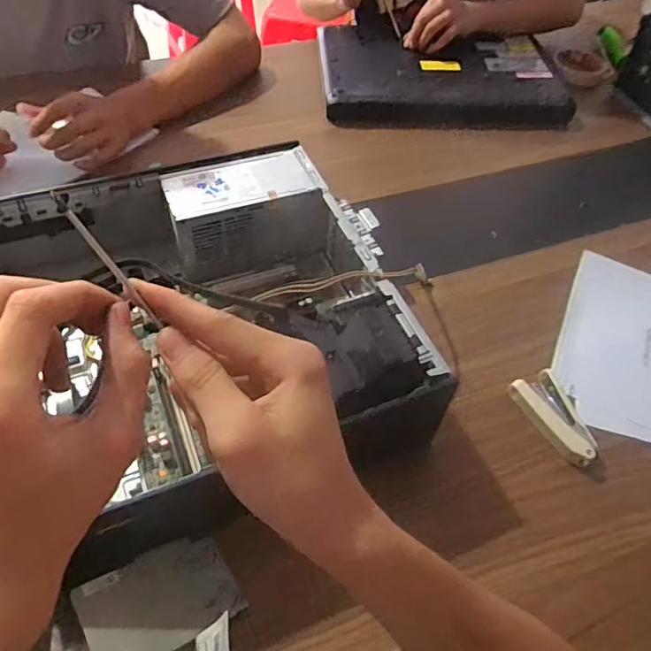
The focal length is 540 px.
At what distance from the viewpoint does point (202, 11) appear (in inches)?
32.27

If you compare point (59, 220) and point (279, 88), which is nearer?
point (59, 220)

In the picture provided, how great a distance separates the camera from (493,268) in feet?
2.227

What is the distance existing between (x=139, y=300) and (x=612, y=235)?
769 millimetres

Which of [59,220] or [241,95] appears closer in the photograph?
[59,220]

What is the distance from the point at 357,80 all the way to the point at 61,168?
45.3cm

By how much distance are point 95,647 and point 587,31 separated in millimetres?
1450

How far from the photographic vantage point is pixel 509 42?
911 millimetres

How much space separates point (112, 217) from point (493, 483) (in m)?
0.448

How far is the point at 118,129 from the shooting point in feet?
2.284

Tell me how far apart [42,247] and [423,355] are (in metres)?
0.391

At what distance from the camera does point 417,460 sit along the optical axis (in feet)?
1.651

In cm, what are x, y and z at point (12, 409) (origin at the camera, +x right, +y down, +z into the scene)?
(-11.0, 3.0, 18.9)

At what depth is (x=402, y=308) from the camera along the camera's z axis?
459 mm

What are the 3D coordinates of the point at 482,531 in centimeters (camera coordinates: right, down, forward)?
(13.9, 18.2, 47.6)

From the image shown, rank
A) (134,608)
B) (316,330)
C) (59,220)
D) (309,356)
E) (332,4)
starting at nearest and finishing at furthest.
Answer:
(309,356), (134,608), (316,330), (59,220), (332,4)

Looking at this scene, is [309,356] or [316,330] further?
[316,330]

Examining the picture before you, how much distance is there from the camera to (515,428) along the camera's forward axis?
1.671 feet

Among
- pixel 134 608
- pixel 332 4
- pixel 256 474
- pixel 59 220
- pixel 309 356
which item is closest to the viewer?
pixel 256 474

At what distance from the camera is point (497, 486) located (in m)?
0.480

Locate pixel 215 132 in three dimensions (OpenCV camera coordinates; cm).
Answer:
(-16.4, -28.9, 80.5)

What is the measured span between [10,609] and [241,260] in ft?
1.308

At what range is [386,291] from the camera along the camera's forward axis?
46.8 cm
